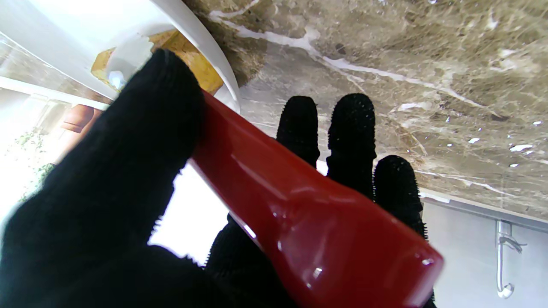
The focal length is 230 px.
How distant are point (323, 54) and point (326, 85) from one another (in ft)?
0.118

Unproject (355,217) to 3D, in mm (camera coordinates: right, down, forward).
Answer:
(23, 17, 69)

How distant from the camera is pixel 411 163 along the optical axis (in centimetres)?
29.8

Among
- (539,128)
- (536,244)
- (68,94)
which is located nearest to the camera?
(539,128)

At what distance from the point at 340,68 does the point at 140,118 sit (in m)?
0.158

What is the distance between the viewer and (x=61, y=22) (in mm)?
222

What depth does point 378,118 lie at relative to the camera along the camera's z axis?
0.228 metres

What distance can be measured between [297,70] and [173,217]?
17.51 inches

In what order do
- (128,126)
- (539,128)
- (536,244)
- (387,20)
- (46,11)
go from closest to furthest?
(128,126) < (387,20) < (539,128) < (46,11) < (536,244)

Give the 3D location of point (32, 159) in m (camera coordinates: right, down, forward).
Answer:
(-0.626, 0.004, 0.592)

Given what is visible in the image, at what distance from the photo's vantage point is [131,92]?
64mm

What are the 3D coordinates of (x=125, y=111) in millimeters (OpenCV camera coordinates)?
(-40, -12, 61)

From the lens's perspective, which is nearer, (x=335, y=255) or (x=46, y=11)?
(x=335, y=255)

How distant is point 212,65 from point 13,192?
2.395 ft

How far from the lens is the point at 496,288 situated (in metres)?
0.374

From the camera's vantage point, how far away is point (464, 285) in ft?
1.255

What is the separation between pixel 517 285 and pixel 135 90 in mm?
576

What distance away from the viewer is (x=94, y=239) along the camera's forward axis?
0.050m

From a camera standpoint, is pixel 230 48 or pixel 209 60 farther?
pixel 230 48

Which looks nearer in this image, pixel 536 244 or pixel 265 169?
pixel 265 169

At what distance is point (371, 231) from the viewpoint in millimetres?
68

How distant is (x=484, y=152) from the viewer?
0.735 feet

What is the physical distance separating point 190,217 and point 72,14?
0.390m
